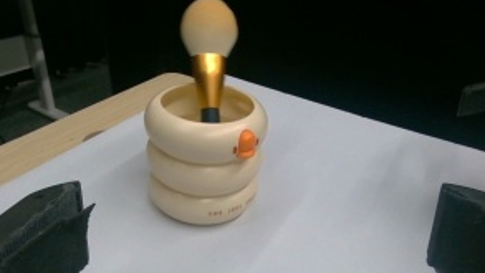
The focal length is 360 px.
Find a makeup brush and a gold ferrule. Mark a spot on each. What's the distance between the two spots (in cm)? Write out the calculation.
Makeup brush: at (209, 23), depth ≈ 30.0 cm
Gold ferrule: at (206, 62), depth ≈ 30.3 cm
Gap in the image plane ≈ 3.1 cm
Depth gap = 30.3 − 30.0 = 0.3 cm
Distance = √(gap in the image plane² + depth gap²) = √(3.1² + 0.3²) = 3.1 cm
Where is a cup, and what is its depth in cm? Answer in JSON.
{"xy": [204, 154], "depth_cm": 26.8}
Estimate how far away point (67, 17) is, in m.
2.139
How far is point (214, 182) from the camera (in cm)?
28.4
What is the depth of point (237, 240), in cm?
30.8
